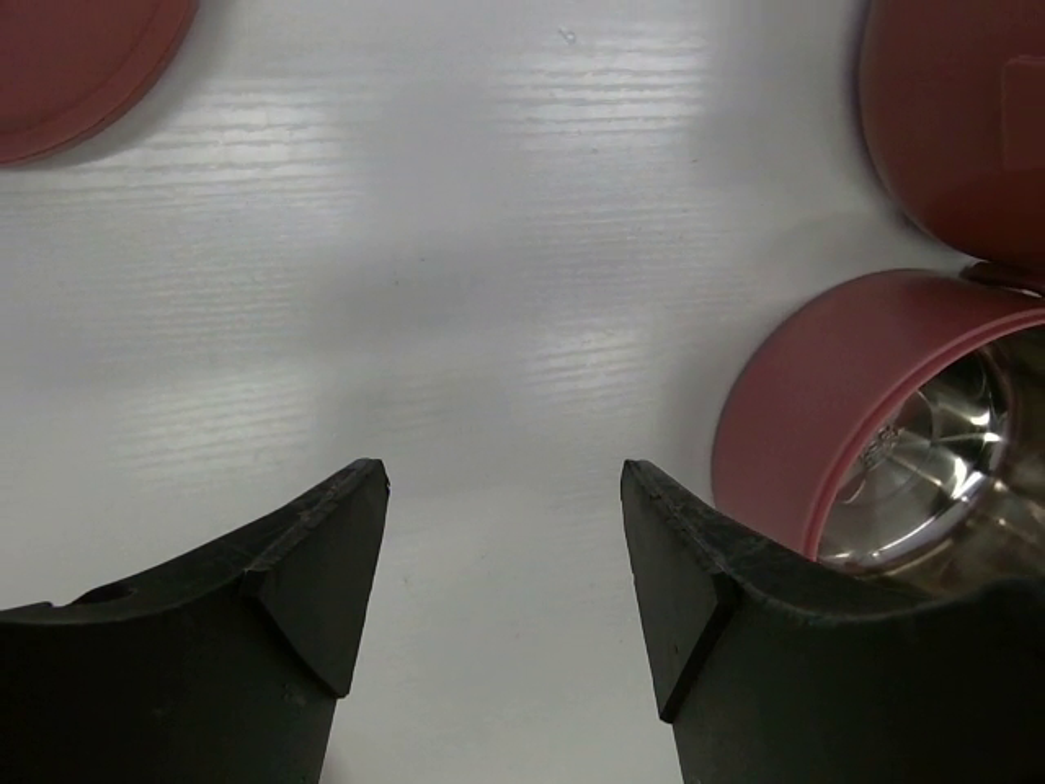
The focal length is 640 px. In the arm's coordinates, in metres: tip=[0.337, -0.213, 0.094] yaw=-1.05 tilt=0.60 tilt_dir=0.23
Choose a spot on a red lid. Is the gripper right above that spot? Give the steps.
Red lid: pixel (82, 61)
Spot straight below the gripper: (462, 370)
Offset right in the image ≈ -0.099 m
Offset up in the image ≈ 0.096 m
Image right, in the arm's axes = (cos(yaw), sin(yaw)) = (cos(-1.05), sin(-1.05)) = (0.498, -0.867)
Image up, in the arm's axes = (-sin(yaw), cos(yaw)) = (0.867, 0.498)
Move = offset right · image right + offset up · image up = -0.099 · (0.498, -0.867) + 0.096 · (0.867, 0.498) = (0.034, 0.134) m
Target = tip + move = (0.337, -0.213) + (0.034, 0.134) = (0.371, -0.079) m
Distance to move = √(0.034² + 0.134²) = 0.138 m
Lined up (within 0.02 m)? 0.138 ≥ 0.02, so no
